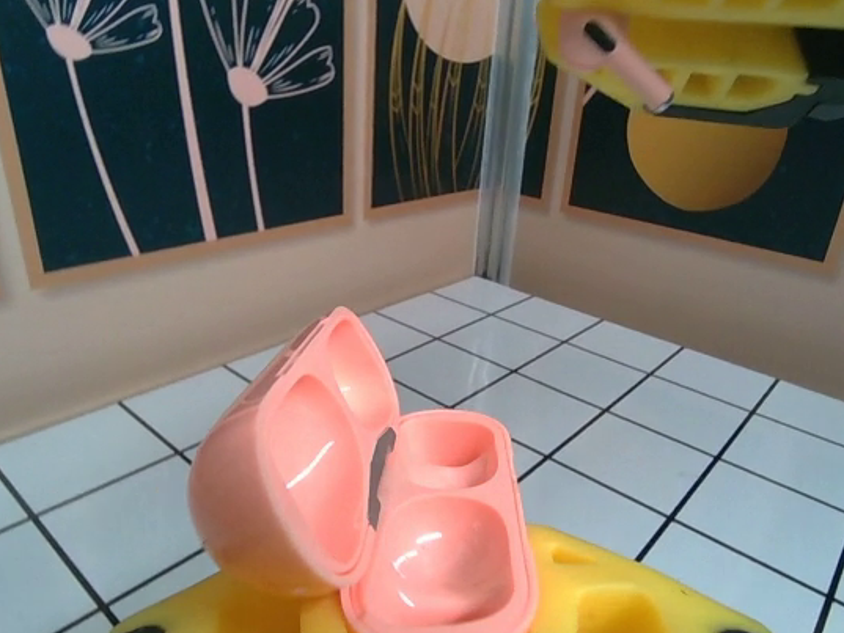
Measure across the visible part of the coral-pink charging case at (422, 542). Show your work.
Real size ≈ 3.9 cm
Edges: (235, 402), (530, 623)
Size in pixels = sqrt((530 - 235)^2 + (623 - 402)^2) = 369 px
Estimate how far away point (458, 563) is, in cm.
7.5
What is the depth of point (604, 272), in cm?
81.8
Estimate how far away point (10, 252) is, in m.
0.456
